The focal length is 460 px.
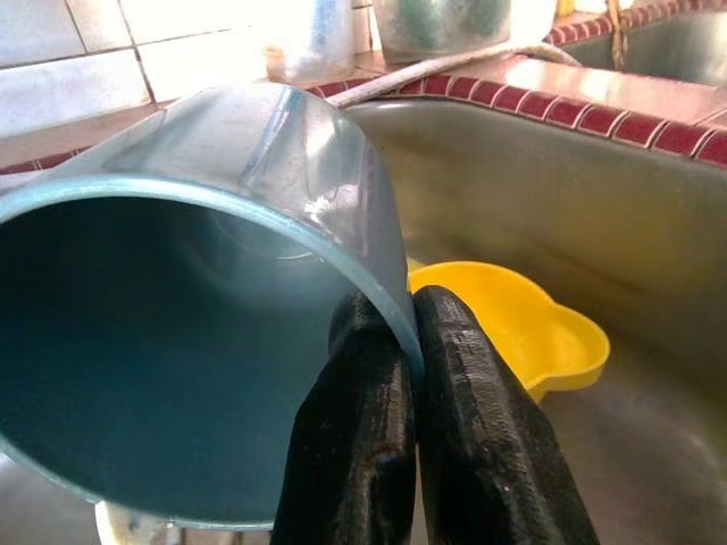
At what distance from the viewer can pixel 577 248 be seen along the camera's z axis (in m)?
0.274

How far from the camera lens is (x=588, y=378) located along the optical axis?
231 mm

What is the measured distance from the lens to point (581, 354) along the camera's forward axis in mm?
240

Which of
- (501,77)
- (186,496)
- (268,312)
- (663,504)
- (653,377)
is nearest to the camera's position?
(186,496)

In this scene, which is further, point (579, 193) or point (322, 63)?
point (322, 63)

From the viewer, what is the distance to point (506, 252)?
1.051ft

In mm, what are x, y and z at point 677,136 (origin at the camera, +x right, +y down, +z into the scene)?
(148, -65, 219)

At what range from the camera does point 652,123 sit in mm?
230

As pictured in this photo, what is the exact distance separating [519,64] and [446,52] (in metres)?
0.058

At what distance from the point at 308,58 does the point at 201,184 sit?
29.2 cm

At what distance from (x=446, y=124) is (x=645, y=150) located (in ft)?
0.426

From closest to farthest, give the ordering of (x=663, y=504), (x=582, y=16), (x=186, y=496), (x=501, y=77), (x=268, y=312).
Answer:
(x=186, y=496) < (x=268, y=312) < (x=663, y=504) < (x=501, y=77) < (x=582, y=16)

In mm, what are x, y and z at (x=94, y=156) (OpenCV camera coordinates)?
(-41, -17, 68)

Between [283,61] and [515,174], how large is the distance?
17.7 cm

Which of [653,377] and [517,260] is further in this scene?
[517,260]

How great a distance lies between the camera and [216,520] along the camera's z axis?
102 mm

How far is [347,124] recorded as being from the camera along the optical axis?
0.121 m

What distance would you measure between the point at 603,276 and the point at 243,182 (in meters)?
0.256

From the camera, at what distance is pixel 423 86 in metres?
0.323

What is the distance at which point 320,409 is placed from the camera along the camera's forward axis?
0.061m

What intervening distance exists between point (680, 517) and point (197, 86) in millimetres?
396

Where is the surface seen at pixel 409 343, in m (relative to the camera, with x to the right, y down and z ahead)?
(0.006, 0.011, 0.069)

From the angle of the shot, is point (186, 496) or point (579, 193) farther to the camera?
point (579, 193)
